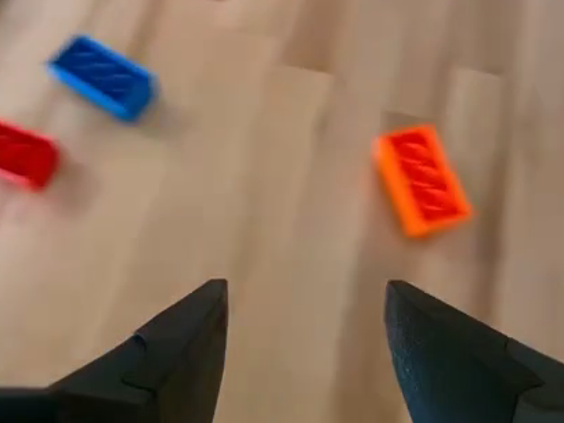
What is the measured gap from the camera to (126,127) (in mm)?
303

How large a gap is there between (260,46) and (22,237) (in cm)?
20.7

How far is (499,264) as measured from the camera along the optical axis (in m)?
0.28

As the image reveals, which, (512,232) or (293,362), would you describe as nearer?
(293,362)

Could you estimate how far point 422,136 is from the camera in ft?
0.93

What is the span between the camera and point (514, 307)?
26.6cm

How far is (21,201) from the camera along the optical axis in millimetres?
282

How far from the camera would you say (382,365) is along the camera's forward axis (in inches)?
9.94

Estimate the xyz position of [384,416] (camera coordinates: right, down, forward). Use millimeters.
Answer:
(57, 113, 243)

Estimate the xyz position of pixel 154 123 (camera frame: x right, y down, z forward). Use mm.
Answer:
(-87, -60, 305)

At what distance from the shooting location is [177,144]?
299mm

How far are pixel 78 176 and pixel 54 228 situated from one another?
0.04 m

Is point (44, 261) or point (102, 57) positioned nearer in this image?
point (44, 261)

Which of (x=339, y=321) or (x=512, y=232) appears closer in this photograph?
(x=339, y=321)

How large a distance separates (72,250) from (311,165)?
0.525 ft

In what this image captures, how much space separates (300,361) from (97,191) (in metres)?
0.17

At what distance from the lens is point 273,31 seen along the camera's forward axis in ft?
1.10

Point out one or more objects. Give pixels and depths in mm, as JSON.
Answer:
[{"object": "orange block", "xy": [422, 180], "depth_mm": 274}]
